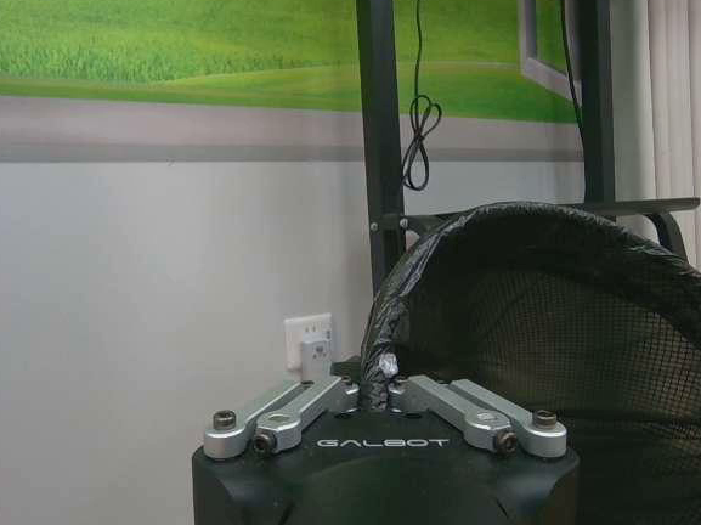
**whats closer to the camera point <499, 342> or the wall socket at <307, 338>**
Point <499, 342>

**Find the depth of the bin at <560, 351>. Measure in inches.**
About 11.3 inches

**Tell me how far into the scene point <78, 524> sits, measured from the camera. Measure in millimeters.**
About 654 millimeters

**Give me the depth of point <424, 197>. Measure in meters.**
About 0.900 meters

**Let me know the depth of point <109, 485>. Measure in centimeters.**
About 67.0 centimeters

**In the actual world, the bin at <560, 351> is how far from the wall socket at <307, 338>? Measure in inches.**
About 21.4 inches

